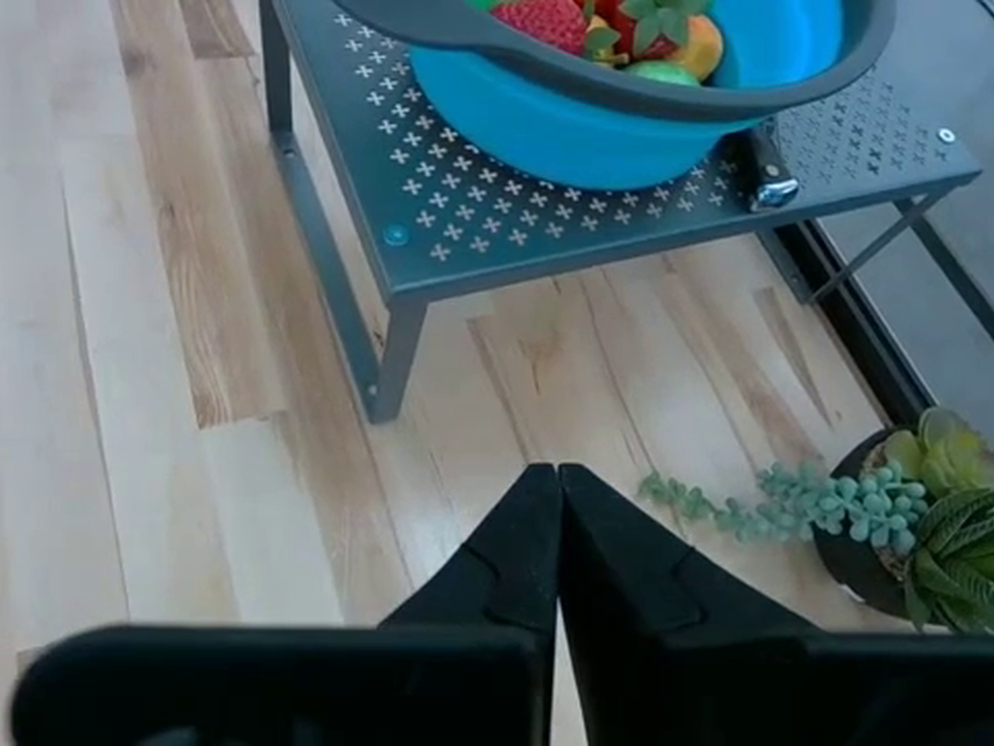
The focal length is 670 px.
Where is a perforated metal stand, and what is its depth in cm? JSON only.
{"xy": [466, 226], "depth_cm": 25.8}
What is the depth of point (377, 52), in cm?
28.9
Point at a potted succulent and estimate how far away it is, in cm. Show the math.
Position in the image: (918, 519)
Edge pixels: (865, 602), (921, 415)
Apparent size = sqrt((921 - 865)^2 + (602 - 415)^2) = 195 px
Physical size ≈ 10.1 cm
Depth = focal length * physical size / apparent size = 670 * 10.1 / 195 = 34.7 cm
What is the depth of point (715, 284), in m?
0.456
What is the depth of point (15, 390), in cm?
32.6
